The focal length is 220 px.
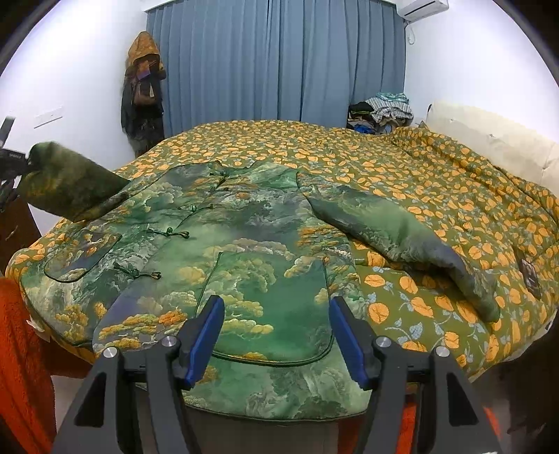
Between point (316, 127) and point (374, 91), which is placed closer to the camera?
point (316, 127)

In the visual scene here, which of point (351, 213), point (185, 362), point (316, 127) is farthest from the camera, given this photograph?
point (316, 127)

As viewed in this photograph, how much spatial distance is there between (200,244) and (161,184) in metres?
0.315

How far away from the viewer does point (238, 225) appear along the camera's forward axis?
13.09 inches

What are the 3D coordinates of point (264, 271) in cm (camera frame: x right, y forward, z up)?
(-1.4, 25.0, -3.5)

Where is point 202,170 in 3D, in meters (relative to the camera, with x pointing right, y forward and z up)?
(-0.205, 0.549, 0.198)

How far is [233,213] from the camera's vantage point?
1.196ft

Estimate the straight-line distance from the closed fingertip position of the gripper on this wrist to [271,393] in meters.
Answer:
0.086

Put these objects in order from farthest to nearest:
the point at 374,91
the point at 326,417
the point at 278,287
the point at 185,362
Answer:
the point at 374,91, the point at 278,287, the point at 326,417, the point at 185,362

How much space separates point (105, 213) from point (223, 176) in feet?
1.048

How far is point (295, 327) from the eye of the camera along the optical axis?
0.192 meters

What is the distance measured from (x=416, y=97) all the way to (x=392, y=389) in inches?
103.65

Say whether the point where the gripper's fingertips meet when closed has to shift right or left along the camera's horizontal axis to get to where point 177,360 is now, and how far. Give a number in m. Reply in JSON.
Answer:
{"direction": "left", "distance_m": 0.038}

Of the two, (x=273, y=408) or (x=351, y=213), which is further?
(x=351, y=213)

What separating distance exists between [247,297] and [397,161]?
101.8 centimetres

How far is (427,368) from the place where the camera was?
5.7 cm

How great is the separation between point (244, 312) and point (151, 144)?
8.452ft

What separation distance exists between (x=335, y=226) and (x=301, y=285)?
16.3 cm

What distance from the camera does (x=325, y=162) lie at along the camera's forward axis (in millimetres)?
769

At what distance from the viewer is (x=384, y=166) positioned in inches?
31.74

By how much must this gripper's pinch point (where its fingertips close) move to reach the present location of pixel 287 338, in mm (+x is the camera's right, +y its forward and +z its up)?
(9, 53, -52)

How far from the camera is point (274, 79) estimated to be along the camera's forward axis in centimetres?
184.7

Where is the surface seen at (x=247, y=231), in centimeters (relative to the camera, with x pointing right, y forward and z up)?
(-4.3, 32.1, 1.5)

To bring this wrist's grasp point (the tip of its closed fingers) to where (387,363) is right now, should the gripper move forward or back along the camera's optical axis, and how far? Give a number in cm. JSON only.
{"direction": "back", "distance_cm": 7.0}

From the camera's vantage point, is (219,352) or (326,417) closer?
(326,417)

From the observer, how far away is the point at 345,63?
164.0 cm

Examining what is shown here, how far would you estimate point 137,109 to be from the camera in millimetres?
1590
